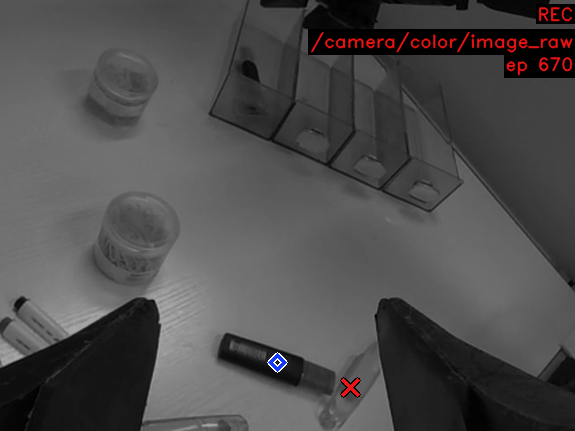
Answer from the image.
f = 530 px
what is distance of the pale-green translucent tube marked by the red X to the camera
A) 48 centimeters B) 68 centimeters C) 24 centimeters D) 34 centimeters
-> A
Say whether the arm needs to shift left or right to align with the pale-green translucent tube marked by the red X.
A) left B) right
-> B
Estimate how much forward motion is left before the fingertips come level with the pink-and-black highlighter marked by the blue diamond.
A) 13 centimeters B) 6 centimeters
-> A
